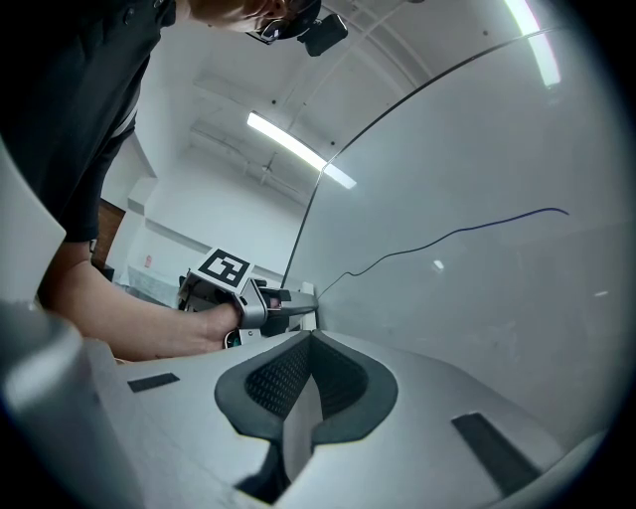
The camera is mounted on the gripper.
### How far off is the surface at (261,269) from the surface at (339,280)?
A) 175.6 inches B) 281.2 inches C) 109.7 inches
C

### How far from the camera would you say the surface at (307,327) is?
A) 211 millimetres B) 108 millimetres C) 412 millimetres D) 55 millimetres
A

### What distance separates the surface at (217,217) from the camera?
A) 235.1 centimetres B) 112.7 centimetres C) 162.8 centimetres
A

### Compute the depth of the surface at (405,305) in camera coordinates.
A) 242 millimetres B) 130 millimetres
B

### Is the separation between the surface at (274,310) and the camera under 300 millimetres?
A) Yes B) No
A

